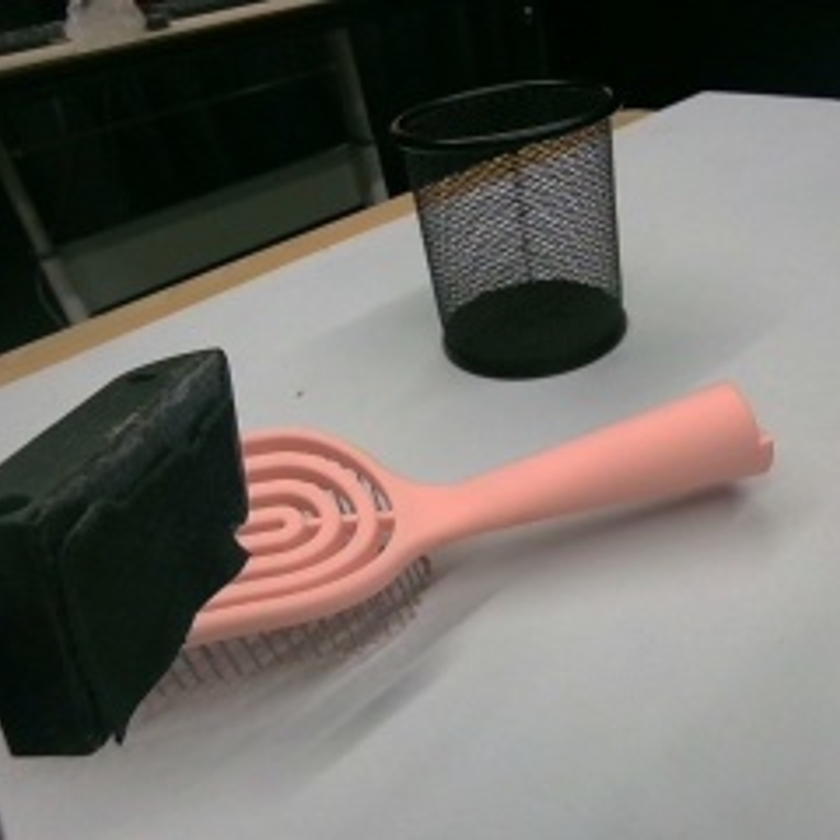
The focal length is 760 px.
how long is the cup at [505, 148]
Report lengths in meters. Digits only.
0.128
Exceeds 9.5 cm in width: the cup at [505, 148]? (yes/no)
no
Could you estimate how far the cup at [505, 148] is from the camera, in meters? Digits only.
0.262
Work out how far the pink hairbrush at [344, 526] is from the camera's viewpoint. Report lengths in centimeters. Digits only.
20.7
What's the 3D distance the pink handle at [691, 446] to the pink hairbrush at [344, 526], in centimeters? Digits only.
10.0
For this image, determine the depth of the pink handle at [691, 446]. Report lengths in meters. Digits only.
0.217
